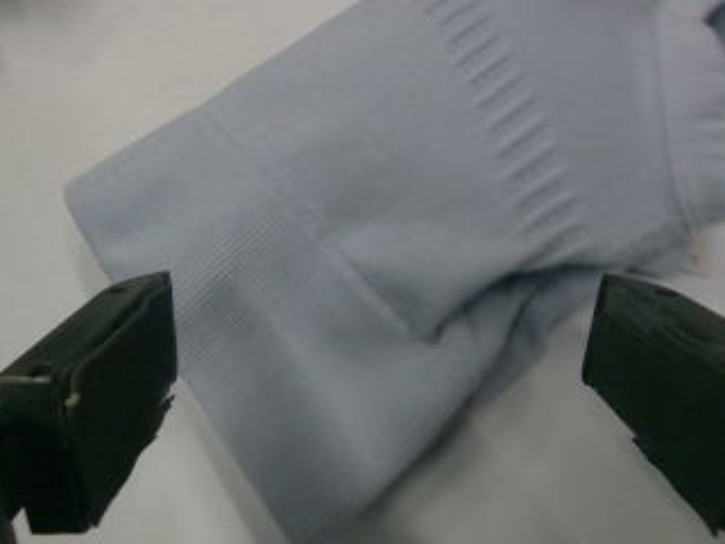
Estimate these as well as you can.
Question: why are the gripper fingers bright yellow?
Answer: they're dark, not yellow

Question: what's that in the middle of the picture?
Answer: it's a piece of light blue-grey fabric with a ribbed band, likely a garment.

Question: If you stretched a string from the spot at x=189, y=148 straight to the folded pale-blue garment at x=440, y=214, how long would it be?
Answer: Around 8.4 centimetres.

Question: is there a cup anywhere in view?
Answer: no, there's no cup in view.

Question: I need to know which is nearer the camera, the spot at x=195, y=270 or the spot at x=60, y=381.
Answer: It's the spot at x=60, y=381.

Question: What's the range from the camera to the folded pale-blue garment at x=440, y=214?
Answer: Looks like 14.8 centimetres.

